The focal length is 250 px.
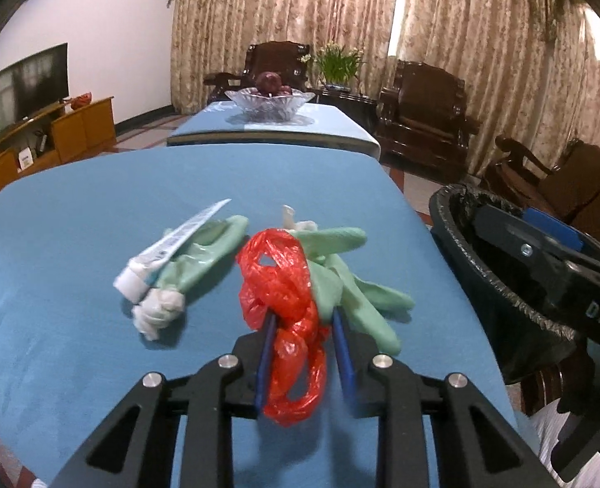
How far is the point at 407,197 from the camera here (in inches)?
58.86

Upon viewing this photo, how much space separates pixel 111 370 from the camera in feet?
0.44

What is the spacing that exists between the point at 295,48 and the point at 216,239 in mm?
2807

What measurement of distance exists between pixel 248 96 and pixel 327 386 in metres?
0.68

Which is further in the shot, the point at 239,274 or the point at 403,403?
the point at 239,274

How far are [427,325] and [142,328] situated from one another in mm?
234

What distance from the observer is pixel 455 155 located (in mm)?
1634

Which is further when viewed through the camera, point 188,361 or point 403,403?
point 188,361

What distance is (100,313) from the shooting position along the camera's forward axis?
0.561ft

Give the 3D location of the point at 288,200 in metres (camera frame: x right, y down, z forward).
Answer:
(-0.016, -0.059, 0.335)

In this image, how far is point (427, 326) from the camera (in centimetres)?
19.6

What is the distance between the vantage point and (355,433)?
4.98 inches

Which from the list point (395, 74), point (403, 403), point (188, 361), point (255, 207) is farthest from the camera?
point (395, 74)

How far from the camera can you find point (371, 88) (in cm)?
223.0

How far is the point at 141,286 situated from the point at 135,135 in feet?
10.57

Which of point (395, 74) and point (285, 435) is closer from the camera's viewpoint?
point (285, 435)

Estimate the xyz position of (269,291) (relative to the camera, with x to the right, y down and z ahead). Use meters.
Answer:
(-0.014, 0.022, 0.116)

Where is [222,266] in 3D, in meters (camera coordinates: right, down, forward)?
(-0.074, 0.021, 0.232)

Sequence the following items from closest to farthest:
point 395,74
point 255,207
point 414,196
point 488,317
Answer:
point 488,317, point 255,207, point 414,196, point 395,74

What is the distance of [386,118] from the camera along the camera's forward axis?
5.771 feet

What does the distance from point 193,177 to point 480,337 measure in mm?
439

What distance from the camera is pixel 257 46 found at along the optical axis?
2.21 meters

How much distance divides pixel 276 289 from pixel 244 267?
2.0 cm
